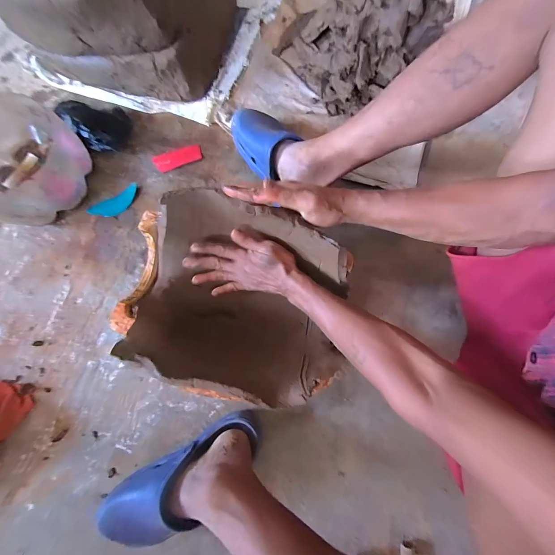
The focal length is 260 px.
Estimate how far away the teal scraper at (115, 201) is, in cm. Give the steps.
Opposite edges: (88, 213), (137, 185)
Real span ~ 12.8 cm
Span in the image = sqrt((137 - 88)**2 + (213 - 185)**2) = 56 px
Depth = focal length * real span / span in the image = 260 * 12.8 / 56 = 59.4 cm
